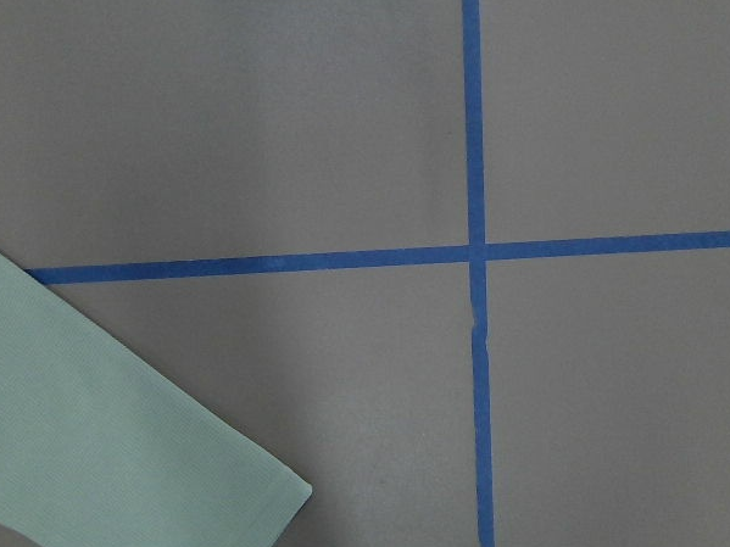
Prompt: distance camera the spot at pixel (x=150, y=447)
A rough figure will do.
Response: approx. 341 millimeters

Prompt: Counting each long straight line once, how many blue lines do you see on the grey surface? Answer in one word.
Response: Two

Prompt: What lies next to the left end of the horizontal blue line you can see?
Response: A pale green, cloth-like item lies next to the left end of the line.

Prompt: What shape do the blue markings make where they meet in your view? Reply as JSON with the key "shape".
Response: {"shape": "cross"}

